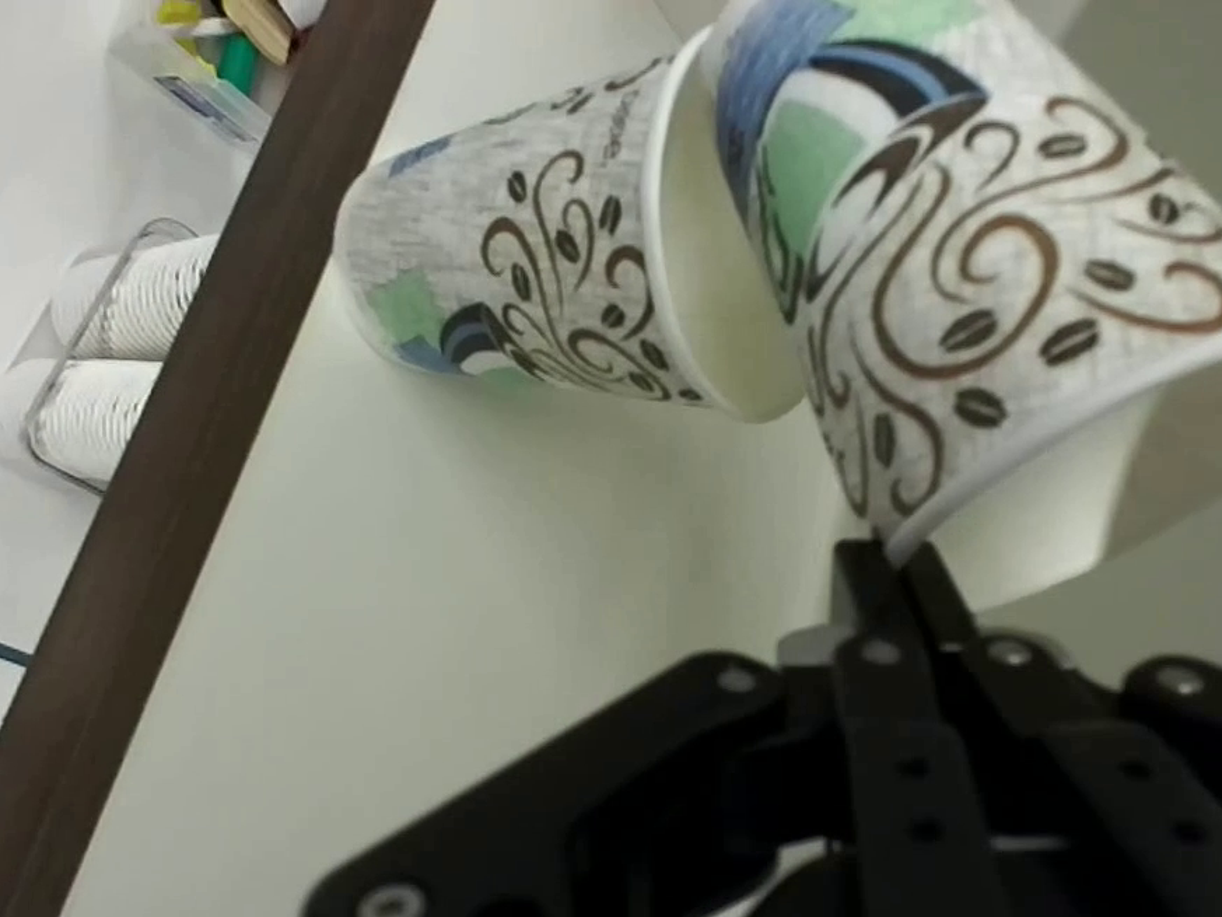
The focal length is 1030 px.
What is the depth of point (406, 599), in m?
0.295
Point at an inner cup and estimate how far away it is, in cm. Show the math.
Location: (710, 289)
Endpoints: (662, 98), (748, 420)
Size in pixels = sqrt((748 - 662)**2 + (420 - 98)**2) = 333 px
Real size ~ 6.9 cm
Distance from the camera = focal length * real size / size in pixels = 1030 * 6.9 / 333 = 21.3 cm
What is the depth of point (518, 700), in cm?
33.8
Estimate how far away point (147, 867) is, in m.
0.236
